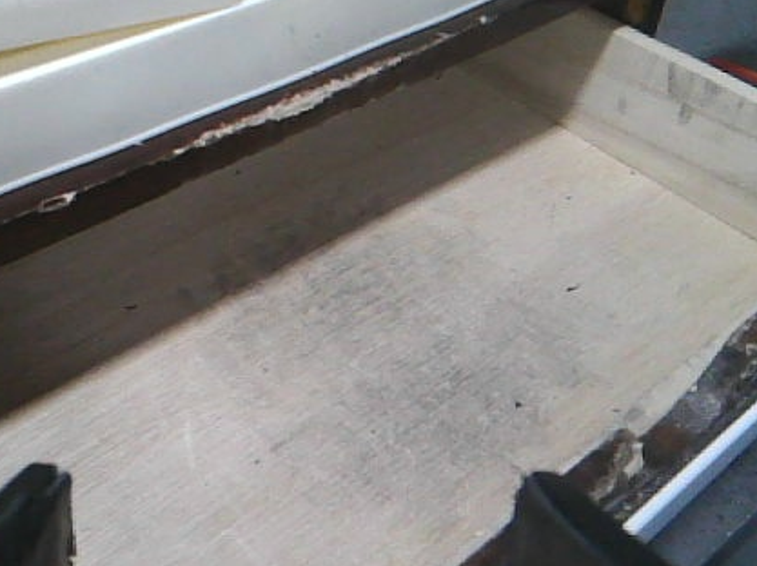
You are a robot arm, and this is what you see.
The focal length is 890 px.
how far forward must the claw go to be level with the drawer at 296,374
approximately 0.157 metres
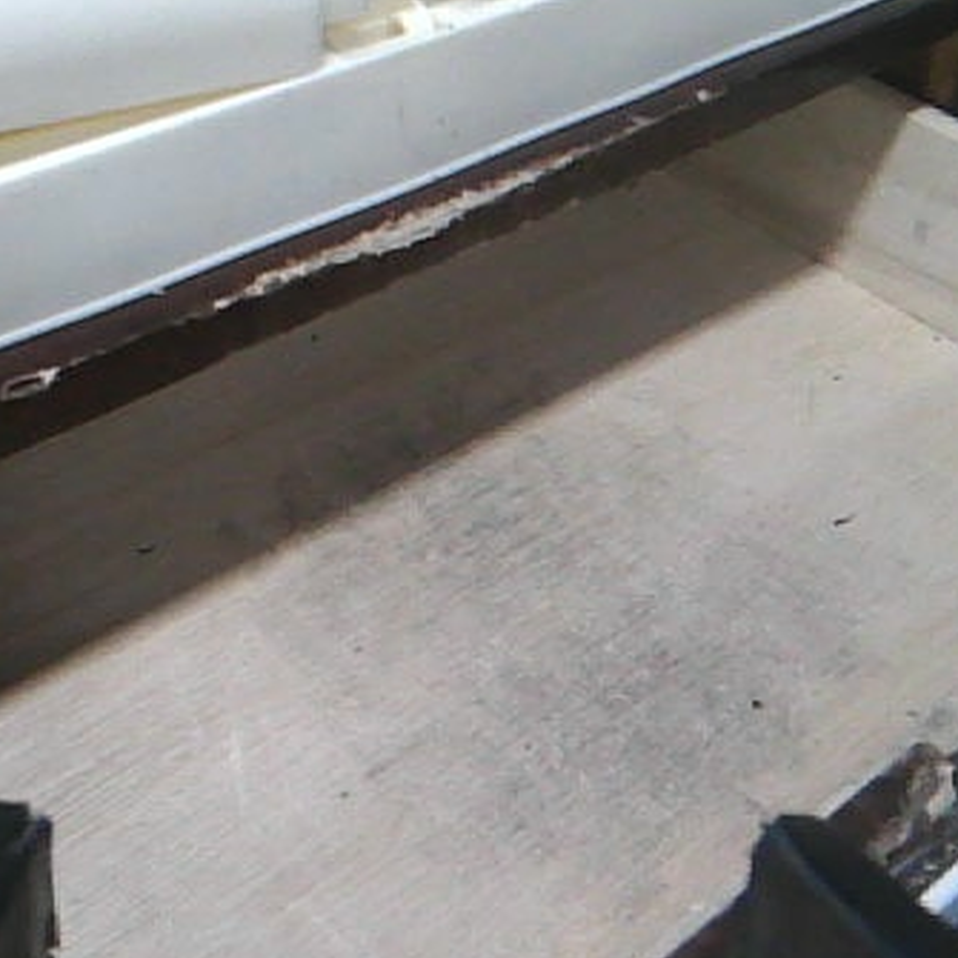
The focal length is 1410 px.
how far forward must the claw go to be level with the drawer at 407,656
approximately 0.158 metres
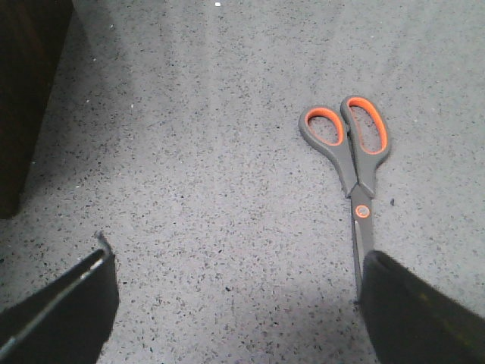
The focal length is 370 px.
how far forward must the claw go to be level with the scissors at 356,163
approximately 0.198 metres
